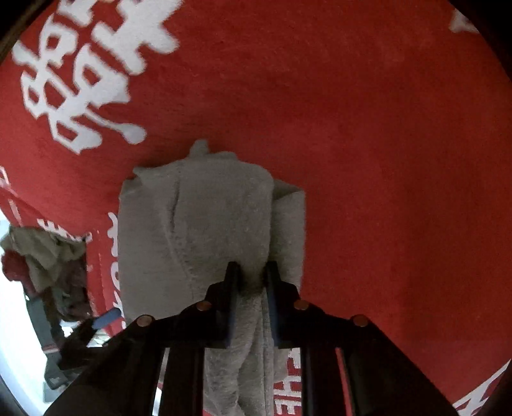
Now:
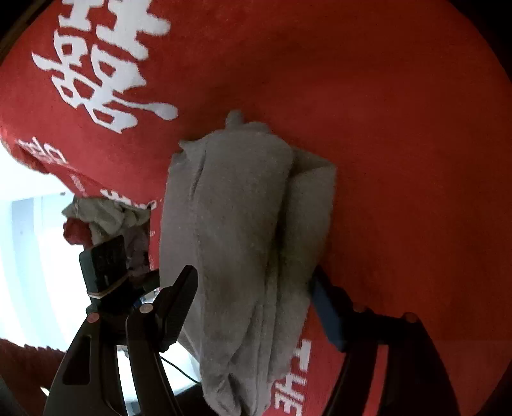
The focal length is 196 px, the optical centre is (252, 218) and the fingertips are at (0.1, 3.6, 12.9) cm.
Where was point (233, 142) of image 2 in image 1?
[216, 168]
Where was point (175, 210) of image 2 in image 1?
[138, 239]
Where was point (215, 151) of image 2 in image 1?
[192, 177]
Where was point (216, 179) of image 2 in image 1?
[206, 204]
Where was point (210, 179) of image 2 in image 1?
[196, 203]
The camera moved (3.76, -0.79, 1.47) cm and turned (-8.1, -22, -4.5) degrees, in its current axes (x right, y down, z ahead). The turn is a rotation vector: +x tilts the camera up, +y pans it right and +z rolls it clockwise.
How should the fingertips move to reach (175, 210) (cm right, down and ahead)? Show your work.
Same point in image 1: (138, 239)
Lens distortion: too large to triangulate
Depth ≈ 20.3 cm
Right of the camera ≈ -8.4 cm
Down from the camera ≈ -0.8 cm
Offset = (right, down, depth) - fingertips = (-8.4, -0.8, 20.3) - (0.1, 3.6, 12.9) = (-8.5, -4.4, 7.4) cm
Between the fingers? no
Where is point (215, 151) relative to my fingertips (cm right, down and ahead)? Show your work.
Same point in image 1: (192, 177)
Lens distortion: small
Corrected for the turn = (192, 177) rotated by (8.1, 22, 4.5) degrees = (273, 147)
Parallax in x = 273 - 215 = 58 px
Pixels from centre = 273 - 252 = 21 px
Depth = (focal length × move right - pixels from centre × move ahead) / parallax = (196 × 3.76 - 21 × 1.47) / 58 = (736.96 - 30.87) / 58 = 706.09 / 58 = 12.2 cm
Right of the camera ≈ -2.4 cm
Down from the camera ≈ -4.3 cm
Offset = (right, down, depth) - fingertips = (-2.4, -4.3, 12.2) - (0.1, 3.6, 12.9) = (-2.5, -7.9, -0.7) cm
Between the fingers? no
